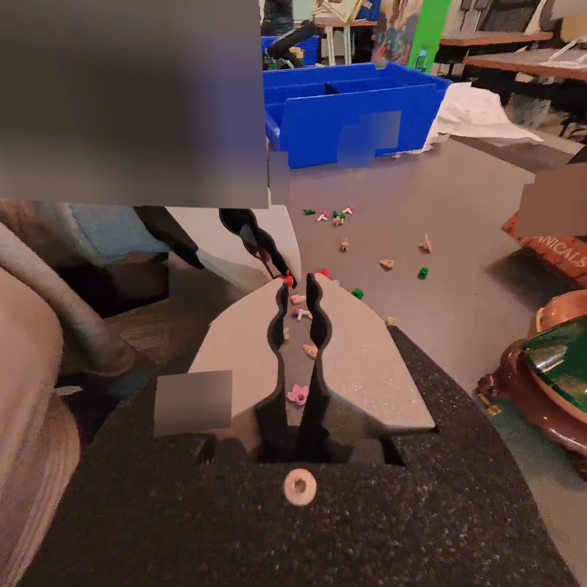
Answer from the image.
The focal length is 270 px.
Is distance camera to the point at 511,44 smaller than 200 in?
Answer: yes
What's the distance to the point at 428,350 from the camera position? (in inches)
Answer: 8.2 in
What's the straight distance from the point at 236,497 over to the point at 424,533? (in inches)
Answer: 1.3 in
Depth to the point at 421,94, please. (in inches)
Answer: 17.0 in
Tell me how far into the scene the point at 424,533 sits, measured from the camera. (in inches)
Answer: 1.6 in
How far into the scene is the point at 236,497, counting from the camera? (in inches)
Answer: 1.8 in
